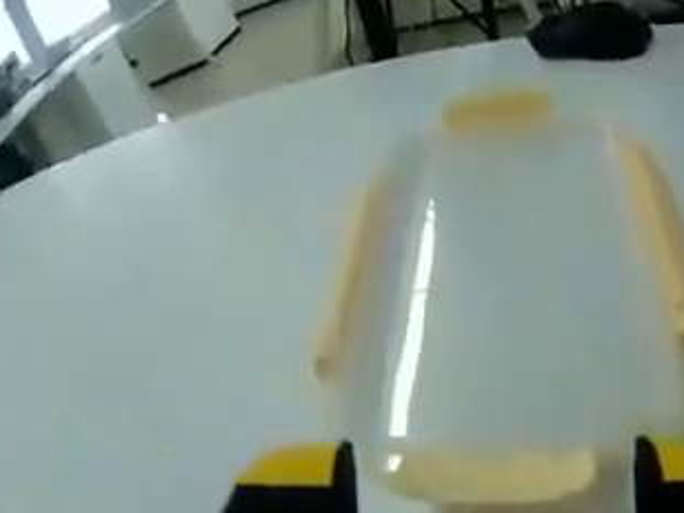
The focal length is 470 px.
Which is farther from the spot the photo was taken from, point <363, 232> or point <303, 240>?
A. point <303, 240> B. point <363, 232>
A.
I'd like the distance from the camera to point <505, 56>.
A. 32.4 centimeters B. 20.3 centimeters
A.
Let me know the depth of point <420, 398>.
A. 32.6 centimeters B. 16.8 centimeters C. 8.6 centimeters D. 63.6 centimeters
B.
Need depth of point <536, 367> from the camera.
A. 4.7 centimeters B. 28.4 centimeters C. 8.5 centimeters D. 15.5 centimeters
D.
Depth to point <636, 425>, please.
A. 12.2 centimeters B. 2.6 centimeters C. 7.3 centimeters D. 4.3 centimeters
A.
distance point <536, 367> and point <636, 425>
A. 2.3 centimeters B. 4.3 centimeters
B.
